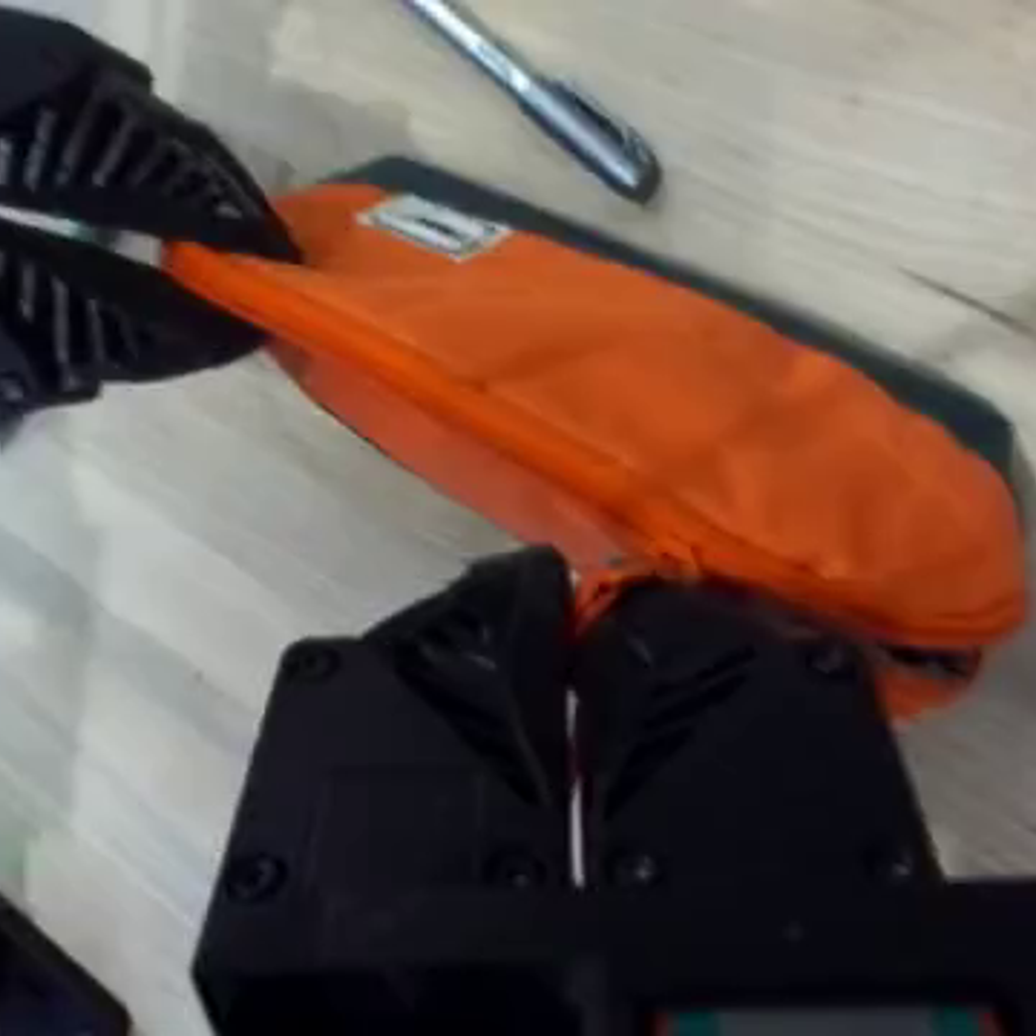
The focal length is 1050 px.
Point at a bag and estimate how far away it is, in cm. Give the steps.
Location: (683, 435)
Edges: (187, 244), (1026, 588)
Size in the image = √((1026 - 187)² + (588 - 244)²) = 907 px
Real size ≈ 20.7 cm
Distance from the camera = focal length × real size / size in the image = 1050 × 20.7 / 907 = 24.0 cm
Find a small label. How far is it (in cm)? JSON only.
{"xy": [441, 228], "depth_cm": 27.7}
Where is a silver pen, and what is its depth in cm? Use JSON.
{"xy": [594, 133], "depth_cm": 29.5}
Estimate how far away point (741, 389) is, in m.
0.230
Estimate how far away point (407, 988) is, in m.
0.099
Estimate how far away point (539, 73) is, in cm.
31.0
